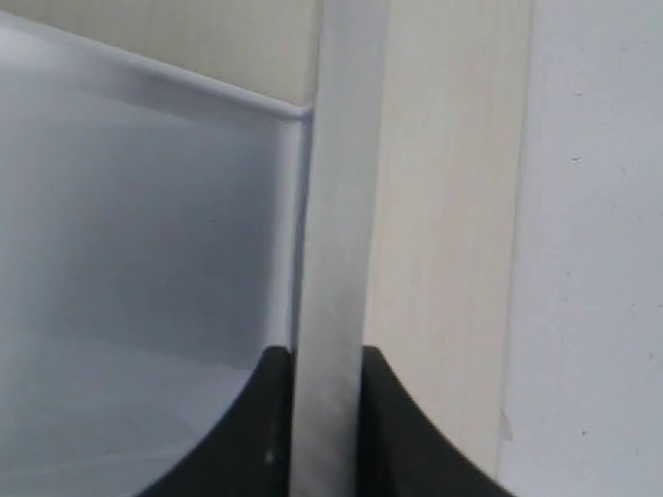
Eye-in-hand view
Q1. From the camera, how far is the spot at (150, 332)? No need to be exact.
A1. 27 cm.

Q2. Estimate the distance from the camera to the spot at (329, 90). No need to be exact.
A2. 9 cm.

Q3. Distance of the spot at (539, 20) from camera < 20 cm?
A3. No.

Q4. How far off is the spot at (407, 328) from whoever took this picture? No need to be exact.
A4. 40 cm.

Q5. What's the z-distance of the spot at (425, 362) from the camera? No need to be exact.
A5. 42 cm.

Q6. What depth would a depth sensor at the camera report for the spot at (12, 265)? No need to be exact.
A6. 23 cm.

Q7. Any idea how far the spot at (150, 332) is from the spot at (329, 90)? No need to be exact.
A7. 21 cm.

Q8. Can you tell how far the spot at (561, 485) is from the camera? No need to be exact.
A8. 45 cm.

